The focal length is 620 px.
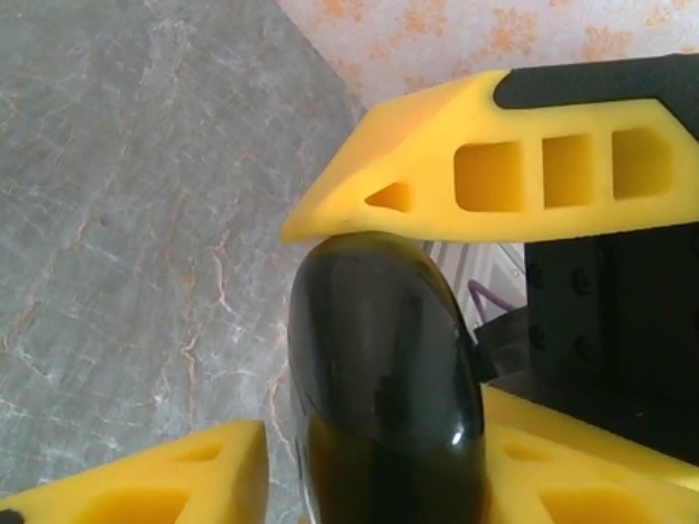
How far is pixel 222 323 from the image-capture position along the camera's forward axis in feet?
1.30

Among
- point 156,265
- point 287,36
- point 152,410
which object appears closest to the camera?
point 152,410

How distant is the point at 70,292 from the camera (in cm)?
32.8

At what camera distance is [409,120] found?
9.2cm

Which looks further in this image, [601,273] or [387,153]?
[601,273]

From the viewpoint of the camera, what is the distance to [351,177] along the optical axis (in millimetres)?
92

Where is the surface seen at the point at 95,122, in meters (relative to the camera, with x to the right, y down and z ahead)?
(-0.161, -0.089, 0.385)

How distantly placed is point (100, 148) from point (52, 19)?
98 mm

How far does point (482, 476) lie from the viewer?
0.233ft

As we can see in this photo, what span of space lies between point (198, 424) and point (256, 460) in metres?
0.29

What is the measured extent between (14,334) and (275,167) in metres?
0.25

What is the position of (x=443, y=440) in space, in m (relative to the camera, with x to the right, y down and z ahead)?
(0.010, 0.019, 0.067)

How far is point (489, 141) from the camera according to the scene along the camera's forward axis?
0.285 ft

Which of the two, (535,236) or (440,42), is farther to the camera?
(440,42)

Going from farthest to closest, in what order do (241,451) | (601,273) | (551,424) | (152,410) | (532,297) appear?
1. (152,410)
2. (532,297)
3. (601,273)
4. (551,424)
5. (241,451)

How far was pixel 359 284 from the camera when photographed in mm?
73

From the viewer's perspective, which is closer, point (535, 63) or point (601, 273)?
point (601, 273)

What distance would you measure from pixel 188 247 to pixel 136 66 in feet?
0.47

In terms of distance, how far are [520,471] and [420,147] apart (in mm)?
44

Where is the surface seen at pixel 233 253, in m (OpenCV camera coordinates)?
(-0.080, -0.006, 0.426)

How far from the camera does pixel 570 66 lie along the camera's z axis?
0.09 meters

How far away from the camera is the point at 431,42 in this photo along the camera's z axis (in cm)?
65.2

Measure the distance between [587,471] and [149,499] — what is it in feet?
0.16
